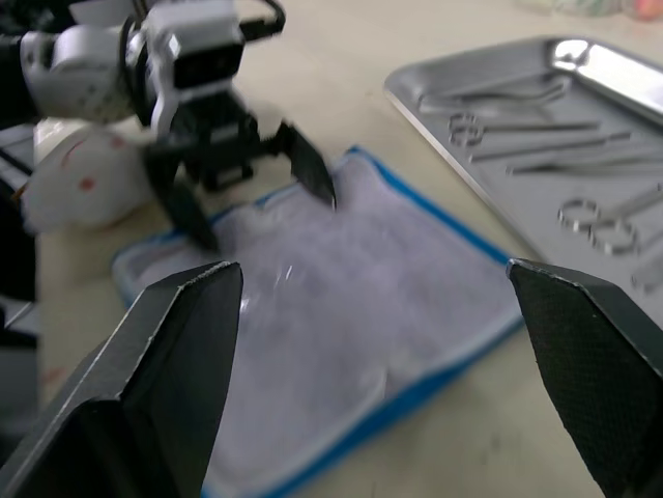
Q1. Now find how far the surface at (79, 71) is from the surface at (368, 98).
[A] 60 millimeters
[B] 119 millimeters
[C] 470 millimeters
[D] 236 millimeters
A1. D

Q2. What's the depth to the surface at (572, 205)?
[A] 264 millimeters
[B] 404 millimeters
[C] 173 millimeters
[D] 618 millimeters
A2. A

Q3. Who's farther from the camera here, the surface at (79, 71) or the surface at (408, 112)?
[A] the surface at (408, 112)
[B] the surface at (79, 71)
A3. A

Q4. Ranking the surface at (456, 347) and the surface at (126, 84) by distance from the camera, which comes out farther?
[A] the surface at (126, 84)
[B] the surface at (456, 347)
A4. A

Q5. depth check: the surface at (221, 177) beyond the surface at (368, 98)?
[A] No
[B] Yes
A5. A

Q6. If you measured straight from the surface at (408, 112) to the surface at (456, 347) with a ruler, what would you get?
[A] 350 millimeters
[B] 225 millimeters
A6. B

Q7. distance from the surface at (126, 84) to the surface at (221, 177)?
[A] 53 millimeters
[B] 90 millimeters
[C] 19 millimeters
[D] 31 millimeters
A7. B

